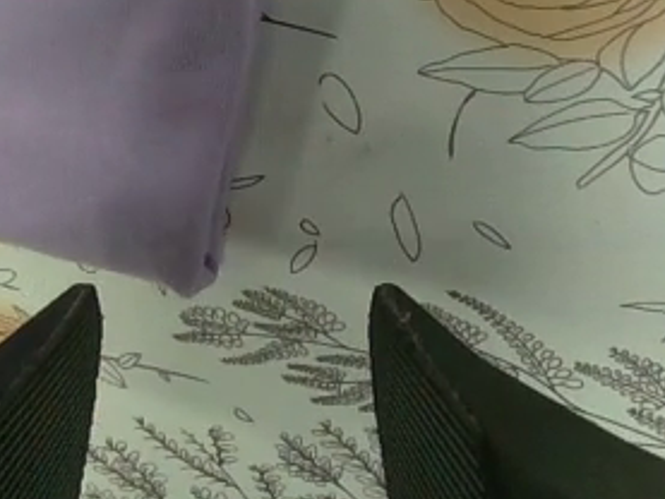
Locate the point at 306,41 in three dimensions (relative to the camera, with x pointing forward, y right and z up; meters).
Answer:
(0.141, -0.004, 0.031)

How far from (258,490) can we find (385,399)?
8.4 cm

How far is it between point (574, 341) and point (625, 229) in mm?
24

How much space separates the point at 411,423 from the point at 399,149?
0.171ft

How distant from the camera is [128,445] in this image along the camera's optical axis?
0.672ft

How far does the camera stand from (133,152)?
151mm

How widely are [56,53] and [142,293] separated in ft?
0.175

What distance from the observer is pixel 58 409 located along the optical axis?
0.111 m

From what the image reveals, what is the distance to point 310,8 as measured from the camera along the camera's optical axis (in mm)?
137

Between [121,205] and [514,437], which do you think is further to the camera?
[121,205]

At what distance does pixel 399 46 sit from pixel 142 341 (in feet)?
0.270

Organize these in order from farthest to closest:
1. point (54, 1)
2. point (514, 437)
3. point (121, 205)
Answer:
point (121, 205), point (54, 1), point (514, 437)

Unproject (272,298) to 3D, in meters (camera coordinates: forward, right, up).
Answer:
(0.172, -0.011, -0.009)

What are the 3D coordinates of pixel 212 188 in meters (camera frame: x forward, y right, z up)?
(0.153, -0.020, 0.010)

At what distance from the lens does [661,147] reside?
0.140 m

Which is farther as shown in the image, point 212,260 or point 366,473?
point 366,473

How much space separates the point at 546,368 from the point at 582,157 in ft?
0.139

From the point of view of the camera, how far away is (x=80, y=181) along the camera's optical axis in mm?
156

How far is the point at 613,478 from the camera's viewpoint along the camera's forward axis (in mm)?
78

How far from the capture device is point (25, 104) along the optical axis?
5.82 inches

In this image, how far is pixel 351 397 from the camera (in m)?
0.183

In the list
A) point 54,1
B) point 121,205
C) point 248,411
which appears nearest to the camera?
point 54,1
